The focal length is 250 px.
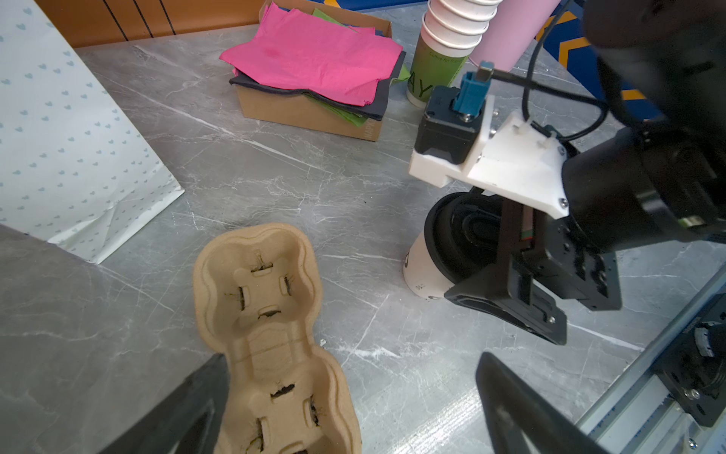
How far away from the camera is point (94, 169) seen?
214mm

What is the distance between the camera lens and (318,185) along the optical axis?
1.152 ft

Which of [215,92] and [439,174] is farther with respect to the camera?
[215,92]

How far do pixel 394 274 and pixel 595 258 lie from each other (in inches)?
7.67

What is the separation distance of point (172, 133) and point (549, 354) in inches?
21.76

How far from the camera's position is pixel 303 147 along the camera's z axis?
373mm

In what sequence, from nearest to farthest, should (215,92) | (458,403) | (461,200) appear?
(461,200)
(458,403)
(215,92)

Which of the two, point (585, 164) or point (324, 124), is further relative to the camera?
point (324, 124)

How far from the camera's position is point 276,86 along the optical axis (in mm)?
328

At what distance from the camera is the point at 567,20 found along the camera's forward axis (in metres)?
0.594

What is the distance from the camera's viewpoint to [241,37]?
1.474ft

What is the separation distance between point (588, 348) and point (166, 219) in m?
0.535

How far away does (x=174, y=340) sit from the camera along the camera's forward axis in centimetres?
25.4

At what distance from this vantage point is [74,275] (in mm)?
263

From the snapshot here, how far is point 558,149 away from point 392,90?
341 millimetres

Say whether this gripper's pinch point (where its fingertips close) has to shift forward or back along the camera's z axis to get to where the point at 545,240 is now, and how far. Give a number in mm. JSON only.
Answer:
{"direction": "forward", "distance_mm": 43}

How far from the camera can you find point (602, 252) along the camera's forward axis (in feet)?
0.496

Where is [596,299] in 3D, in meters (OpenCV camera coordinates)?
(0.138, 0.041, 0.144)

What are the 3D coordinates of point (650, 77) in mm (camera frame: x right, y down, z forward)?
(99, -45, 85)

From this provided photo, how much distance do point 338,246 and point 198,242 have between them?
0.163 metres

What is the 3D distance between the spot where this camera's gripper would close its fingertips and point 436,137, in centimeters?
12.0

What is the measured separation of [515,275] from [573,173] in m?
0.065

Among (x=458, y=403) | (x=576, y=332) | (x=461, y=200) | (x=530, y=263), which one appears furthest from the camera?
(x=576, y=332)

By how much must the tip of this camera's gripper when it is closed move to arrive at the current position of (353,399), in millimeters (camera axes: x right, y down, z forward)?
(1, 116, 163)

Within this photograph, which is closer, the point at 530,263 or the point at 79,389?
the point at 530,263

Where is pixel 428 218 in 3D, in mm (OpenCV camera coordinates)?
(67, -3, 227)

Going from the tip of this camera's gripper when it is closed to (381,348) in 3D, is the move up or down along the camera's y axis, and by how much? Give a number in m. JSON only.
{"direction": "down", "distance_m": 0.080}
